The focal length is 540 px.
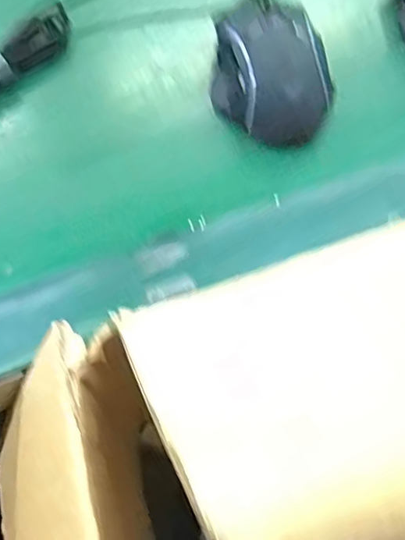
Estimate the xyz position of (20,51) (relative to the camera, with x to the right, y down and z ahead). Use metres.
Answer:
(-0.132, -0.153, 0.390)

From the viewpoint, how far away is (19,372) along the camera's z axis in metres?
0.290

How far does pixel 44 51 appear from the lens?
0.399 meters

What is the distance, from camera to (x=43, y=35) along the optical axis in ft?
1.304

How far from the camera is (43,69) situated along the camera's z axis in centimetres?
39.9

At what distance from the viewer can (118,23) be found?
1.377 feet

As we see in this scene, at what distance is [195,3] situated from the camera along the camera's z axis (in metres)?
0.424

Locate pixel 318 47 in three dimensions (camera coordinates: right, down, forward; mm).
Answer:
(74, -142, 378)

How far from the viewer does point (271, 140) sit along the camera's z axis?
0.365m

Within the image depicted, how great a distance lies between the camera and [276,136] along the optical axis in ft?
1.199

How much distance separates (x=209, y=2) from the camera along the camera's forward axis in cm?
42.3
